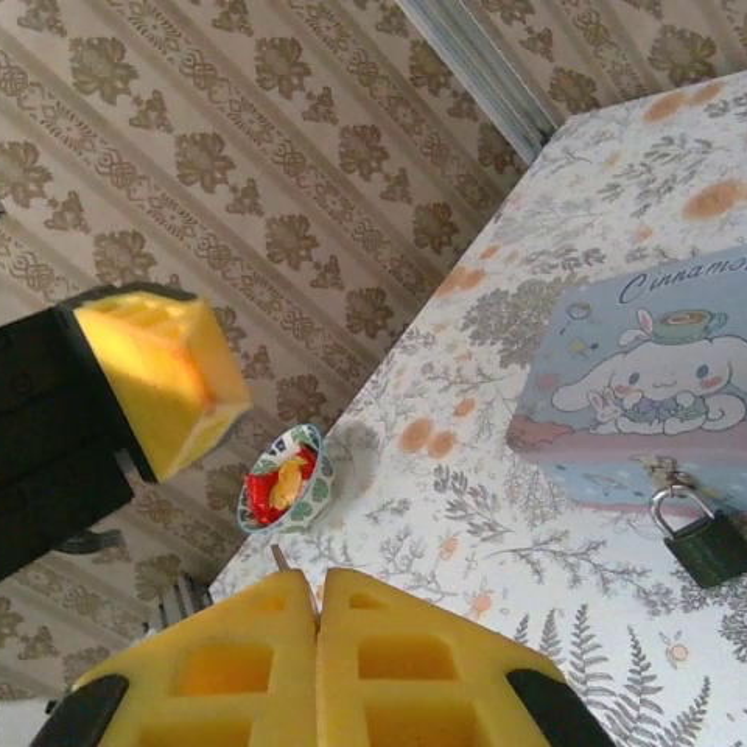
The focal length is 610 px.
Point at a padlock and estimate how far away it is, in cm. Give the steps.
Position in the image: (710, 545)
Edges: (673, 556), (725, 513)
Span in pixels = √((725 − 673)² + (556 − 513)²) = 67 px
Actual span ≈ 3.2 cm
Distance = focal length × actual span ÷ span in pixels = 610 × 3.2 ÷ 67 = 29.1 cm
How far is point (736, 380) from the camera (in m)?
0.280
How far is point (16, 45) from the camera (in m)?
0.601
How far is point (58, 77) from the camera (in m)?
0.619
